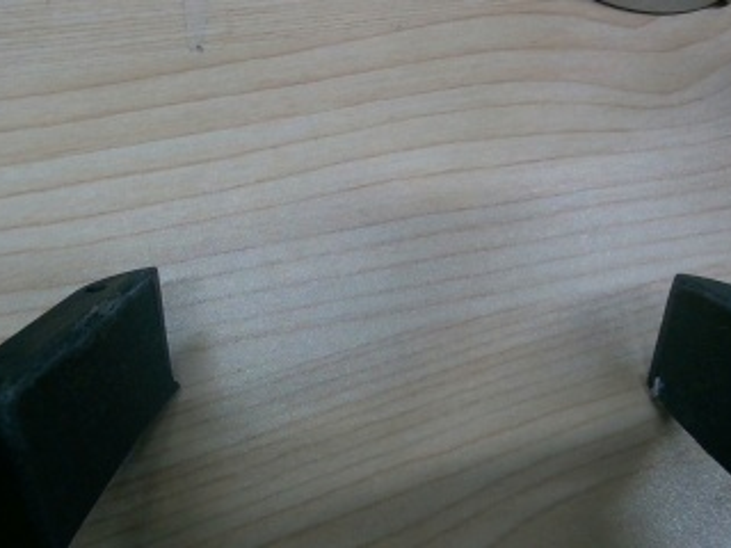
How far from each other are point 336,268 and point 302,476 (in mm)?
42

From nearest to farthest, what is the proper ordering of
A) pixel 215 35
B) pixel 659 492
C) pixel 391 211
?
pixel 659 492
pixel 391 211
pixel 215 35

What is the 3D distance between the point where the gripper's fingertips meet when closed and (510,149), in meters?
0.047

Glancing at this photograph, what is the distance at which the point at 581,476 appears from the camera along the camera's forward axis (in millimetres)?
91

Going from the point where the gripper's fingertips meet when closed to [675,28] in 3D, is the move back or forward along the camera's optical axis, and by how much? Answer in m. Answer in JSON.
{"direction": "forward", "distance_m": 0.026}

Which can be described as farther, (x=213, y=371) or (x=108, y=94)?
(x=108, y=94)

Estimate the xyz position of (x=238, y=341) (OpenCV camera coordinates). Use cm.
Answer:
(-2.6, 1.4, 10.1)

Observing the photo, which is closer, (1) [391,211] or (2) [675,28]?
(1) [391,211]

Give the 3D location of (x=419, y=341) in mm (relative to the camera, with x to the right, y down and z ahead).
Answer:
(11, 14, 101)

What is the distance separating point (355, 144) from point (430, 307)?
0.045 m

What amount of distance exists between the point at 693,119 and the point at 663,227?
35 mm

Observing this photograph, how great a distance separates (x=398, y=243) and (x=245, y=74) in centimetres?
6.4

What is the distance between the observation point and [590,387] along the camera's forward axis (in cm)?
9.8

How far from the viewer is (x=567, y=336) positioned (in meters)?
0.102

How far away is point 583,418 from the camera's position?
0.095 meters

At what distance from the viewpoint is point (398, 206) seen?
4.52 inches

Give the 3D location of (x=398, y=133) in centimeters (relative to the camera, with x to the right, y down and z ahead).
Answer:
(0.8, -3.5, 12.4)

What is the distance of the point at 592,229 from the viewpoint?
11.3 centimetres

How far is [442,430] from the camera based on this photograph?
0.094 m

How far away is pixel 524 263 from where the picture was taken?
4.29 inches

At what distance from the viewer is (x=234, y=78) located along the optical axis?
0.131 meters

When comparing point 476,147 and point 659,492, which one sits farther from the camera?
point 476,147

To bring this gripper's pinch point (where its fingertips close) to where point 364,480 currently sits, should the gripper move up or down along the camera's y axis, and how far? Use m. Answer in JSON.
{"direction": "down", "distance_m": 0.030}

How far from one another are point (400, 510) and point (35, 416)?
0.061m

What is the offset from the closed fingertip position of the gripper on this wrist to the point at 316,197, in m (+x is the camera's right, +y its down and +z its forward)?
(-0.021, -0.025, 0.002)

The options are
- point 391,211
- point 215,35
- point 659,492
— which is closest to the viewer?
point 659,492

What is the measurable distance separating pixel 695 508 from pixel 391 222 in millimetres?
80
